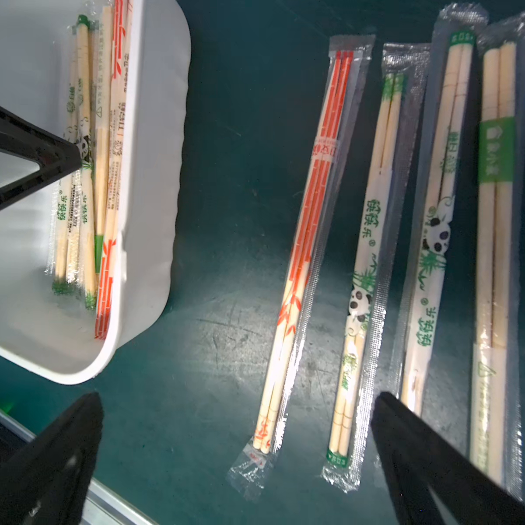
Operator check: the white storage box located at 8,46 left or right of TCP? left
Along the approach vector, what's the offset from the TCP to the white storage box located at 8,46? approx. 18.7 centimetres
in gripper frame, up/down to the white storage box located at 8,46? up 11.7 centimetres
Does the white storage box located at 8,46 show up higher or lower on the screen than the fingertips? higher
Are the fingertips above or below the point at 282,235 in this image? below
